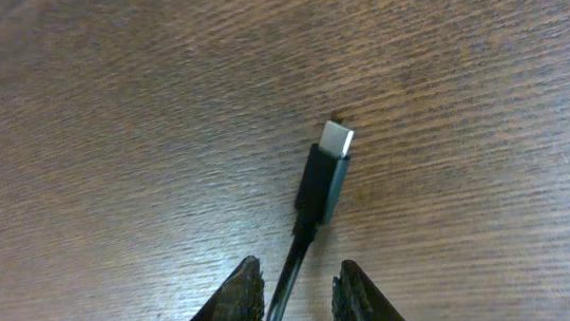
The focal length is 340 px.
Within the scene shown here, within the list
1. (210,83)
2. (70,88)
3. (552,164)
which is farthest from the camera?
(70,88)

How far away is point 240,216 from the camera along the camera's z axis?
0.114 meters

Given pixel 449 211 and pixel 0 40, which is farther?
pixel 0 40

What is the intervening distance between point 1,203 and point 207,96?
128 millimetres

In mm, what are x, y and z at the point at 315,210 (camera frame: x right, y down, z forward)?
(8, 14, 96)

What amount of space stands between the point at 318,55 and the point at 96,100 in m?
0.078

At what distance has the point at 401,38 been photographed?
0.076 m

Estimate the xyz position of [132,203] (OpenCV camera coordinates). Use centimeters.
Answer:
(-5.6, 1.6, 13.0)

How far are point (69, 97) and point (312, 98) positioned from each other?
3.44 inches

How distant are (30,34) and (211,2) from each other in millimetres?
70

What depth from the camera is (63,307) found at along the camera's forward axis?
0.180 m

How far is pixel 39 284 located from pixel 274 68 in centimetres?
17.4

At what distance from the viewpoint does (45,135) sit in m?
0.132

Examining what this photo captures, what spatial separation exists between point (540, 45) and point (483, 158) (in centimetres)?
2.7

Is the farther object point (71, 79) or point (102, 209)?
point (102, 209)

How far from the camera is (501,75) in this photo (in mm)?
71

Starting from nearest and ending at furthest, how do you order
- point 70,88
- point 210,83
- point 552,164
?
point 552,164
point 210,83
point 70,88

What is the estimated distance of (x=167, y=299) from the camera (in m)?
0.146

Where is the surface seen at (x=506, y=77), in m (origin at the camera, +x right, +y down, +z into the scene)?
(0.048, -0.018, 0.071)

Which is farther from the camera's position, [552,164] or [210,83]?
[210,83]

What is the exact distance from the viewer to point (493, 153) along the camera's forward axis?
78 mm

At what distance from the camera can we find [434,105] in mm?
79

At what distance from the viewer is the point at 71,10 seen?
0.105 m
